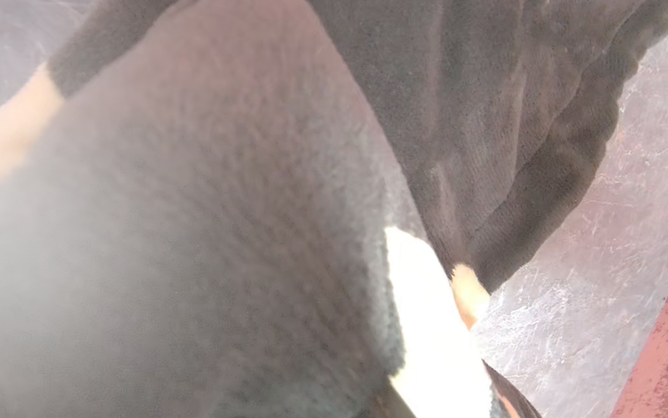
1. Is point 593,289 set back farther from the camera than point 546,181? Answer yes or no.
yes
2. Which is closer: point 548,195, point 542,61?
point 542,61
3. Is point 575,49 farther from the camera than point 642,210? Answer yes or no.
no
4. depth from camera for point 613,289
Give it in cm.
46.5 centimetres
